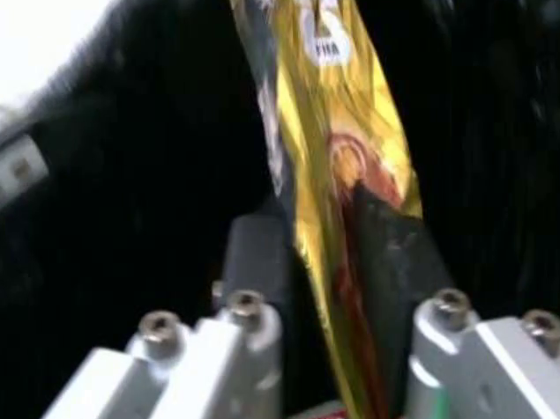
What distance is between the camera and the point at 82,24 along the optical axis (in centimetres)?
47.4

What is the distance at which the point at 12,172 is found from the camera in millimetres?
177

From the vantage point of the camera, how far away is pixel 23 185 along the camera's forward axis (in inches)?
7.06

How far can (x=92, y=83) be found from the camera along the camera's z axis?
0.20 m

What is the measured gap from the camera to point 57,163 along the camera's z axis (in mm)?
189

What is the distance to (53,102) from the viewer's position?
19.1cm

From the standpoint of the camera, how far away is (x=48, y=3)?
46.8 cm

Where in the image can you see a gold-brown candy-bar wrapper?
(326, 116)

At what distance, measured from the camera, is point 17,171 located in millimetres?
178
